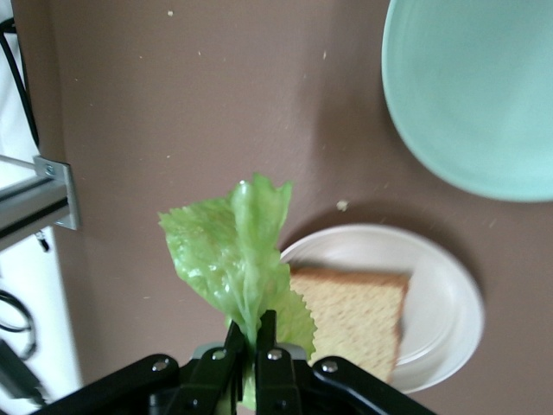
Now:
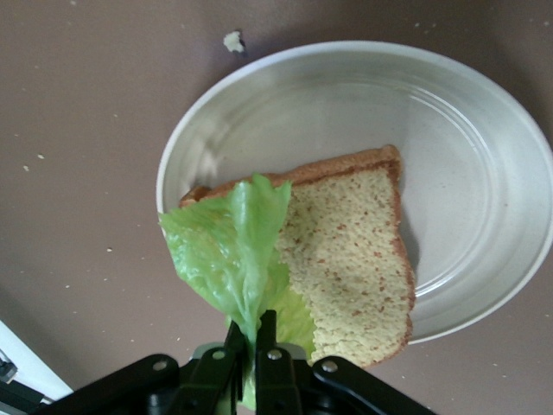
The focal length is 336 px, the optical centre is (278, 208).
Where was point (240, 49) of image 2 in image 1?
[344, 210]
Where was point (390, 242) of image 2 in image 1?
[391, 327]
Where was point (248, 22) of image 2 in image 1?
[351, 199]
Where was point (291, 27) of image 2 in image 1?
[372, 208]
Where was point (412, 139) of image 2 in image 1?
[416, 276]
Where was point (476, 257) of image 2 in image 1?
[435, 348]
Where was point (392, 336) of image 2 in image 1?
hidden
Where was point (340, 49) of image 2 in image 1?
[396, 235]
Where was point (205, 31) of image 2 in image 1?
[327, 195]
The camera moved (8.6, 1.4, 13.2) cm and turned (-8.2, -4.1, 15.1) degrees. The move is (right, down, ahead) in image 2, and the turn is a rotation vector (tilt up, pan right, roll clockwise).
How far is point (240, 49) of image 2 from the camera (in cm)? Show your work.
Match in image 1: (344, 210)
Lens distortion: small
With the camera's turn undone = (344, 210) rotated by (8.2, 4.1, -15.1) degrees = (362, 141)
Shift in x = 362 - 240 = 122 px
Pixels from centre = 362 - 278 = 84 px
Depth = (focal length * move right - pixels from centre * move ahead) / shift = (336 * 8.6 - 84 * 13.2) / 122 = (2889.6 - 1108.8) / 122 = 1780.8 / 122 = 14.6 cm
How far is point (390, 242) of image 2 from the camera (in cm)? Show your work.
Match in image 1: (391, 327)
Lens distortion: small
With the camera's turn undone = (391, 327) rotated by (8.2, 4.1, -15.1) degrees = (435, 242)
Shift in x = 435 - 390 = 45 px
Pixels from centre = 435 - 278 = 157 px
Depth = (focal length * move right - pixels from centre * move ahead) / shift = (336 * 8.6 - 157 * 13.2) / 45 = (2889.6 - 2072.4) / 45 = 817.2 / 45 = 18.2 cm
